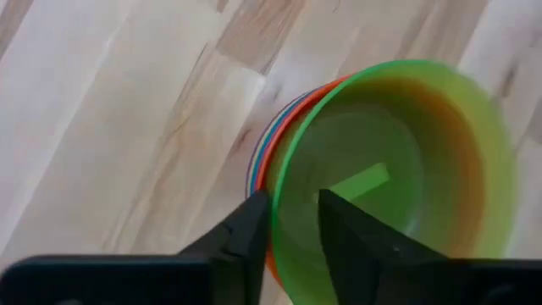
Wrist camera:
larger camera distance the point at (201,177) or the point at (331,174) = The point at (201,177)
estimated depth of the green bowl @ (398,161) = 15 centimetres
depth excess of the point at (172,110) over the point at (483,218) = 3 centimetres
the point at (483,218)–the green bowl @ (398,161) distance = 5 centimetres
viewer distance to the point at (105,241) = 17 centimetres
